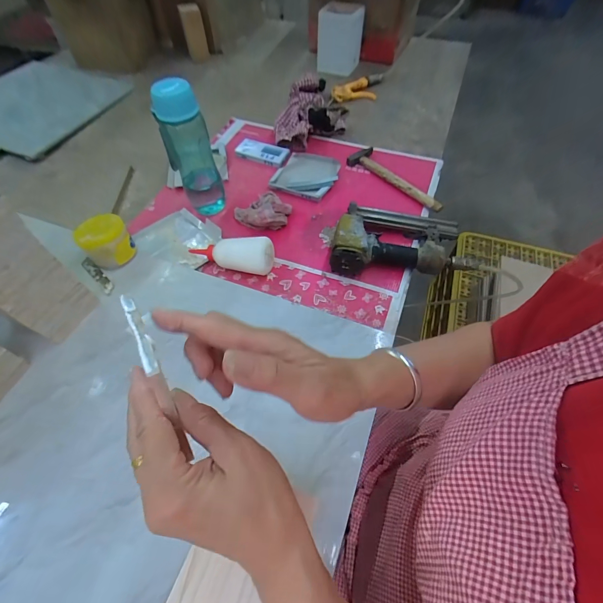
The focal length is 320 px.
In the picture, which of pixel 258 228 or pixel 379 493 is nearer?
pixel 379 493

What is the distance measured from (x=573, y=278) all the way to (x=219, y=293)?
18.08 inches

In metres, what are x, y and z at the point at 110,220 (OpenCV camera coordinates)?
(-0.327, -0.138, 0.545)

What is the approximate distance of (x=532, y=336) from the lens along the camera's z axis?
0.851 feet

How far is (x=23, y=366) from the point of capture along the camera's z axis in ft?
1.489

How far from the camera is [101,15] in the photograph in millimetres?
921

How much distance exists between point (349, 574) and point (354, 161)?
757 millimetres

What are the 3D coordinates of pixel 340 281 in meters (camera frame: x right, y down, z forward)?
(0.068, -0.035, 0.565)

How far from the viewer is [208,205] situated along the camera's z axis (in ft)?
2.219

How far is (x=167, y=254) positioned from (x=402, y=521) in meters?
0.558

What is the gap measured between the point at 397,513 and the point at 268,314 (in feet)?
1.053

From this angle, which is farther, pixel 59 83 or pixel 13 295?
pixel 59 83

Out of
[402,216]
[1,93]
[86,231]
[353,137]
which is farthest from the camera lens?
[1,93]

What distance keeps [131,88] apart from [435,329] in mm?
1242

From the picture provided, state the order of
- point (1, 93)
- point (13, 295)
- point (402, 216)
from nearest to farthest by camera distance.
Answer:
1. point (13, 295)
2. point (402, 216)
3. point (1, 93)

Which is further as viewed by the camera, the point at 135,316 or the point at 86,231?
the point at 86,231

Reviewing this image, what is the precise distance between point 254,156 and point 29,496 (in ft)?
2.435

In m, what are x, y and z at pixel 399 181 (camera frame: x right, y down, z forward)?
(0.213, -0.262, 0.696)

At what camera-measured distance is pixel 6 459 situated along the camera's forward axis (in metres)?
0.402

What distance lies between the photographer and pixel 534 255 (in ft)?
3.602

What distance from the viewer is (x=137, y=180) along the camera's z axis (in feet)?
2.465

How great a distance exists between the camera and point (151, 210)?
2.278 ft

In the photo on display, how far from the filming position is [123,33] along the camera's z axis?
38.66 inches
